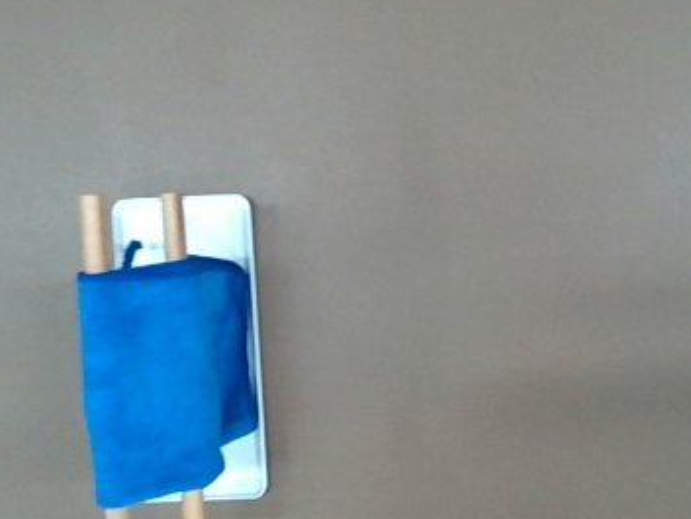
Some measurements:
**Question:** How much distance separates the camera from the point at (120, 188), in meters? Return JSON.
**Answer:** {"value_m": 0.608}

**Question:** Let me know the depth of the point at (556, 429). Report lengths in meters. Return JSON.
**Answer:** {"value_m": 0.585}

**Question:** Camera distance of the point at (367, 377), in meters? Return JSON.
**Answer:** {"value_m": 0.597}

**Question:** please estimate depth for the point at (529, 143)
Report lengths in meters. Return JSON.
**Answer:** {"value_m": 0.580}

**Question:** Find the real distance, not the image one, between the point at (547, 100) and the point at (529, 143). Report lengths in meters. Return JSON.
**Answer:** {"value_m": 0.035}

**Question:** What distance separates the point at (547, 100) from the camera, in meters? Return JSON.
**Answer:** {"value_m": 0.577}

